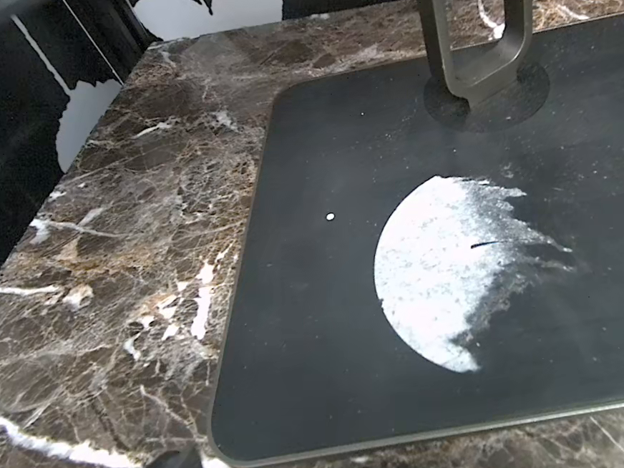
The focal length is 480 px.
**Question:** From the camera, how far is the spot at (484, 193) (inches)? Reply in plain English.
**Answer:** The spot at (484, 193) is at a depth of 8.3 in.

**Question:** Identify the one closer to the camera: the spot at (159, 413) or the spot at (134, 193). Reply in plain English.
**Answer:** Between the spot at (134, 193) and the spot at (159, 413), the nearer to the camera turns out to be the spot at (159, 413).

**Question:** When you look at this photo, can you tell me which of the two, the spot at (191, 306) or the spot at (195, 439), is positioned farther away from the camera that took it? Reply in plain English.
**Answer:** Of the spot at (191, 306) and the spot at (195, 439), the one farther from the camera is the spot at (191, 306).

